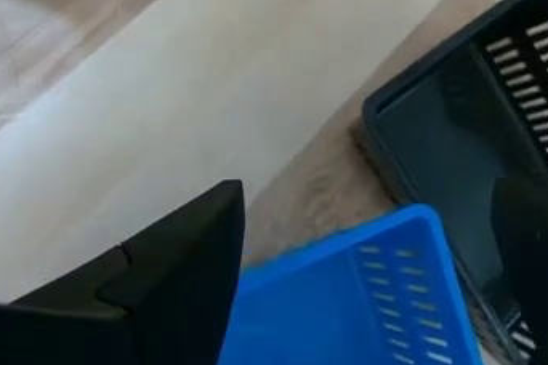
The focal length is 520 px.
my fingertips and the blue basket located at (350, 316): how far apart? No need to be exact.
I'd put it at 0.14 metres.
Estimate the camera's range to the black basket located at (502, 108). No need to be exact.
It's 0.27 metres away.
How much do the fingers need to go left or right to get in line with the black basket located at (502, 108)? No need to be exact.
0.08 metres right to line up with the black basket located at (502, 108).
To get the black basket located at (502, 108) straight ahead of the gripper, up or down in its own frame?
In gripper coordinates, the vertical direction toward the black basket located at (502, 108) is down.
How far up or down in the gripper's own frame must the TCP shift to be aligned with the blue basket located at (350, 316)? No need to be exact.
The gripper's vertical error to the blue basket located at (350, 316), expressed in its own frame, is 0.11 metres down.
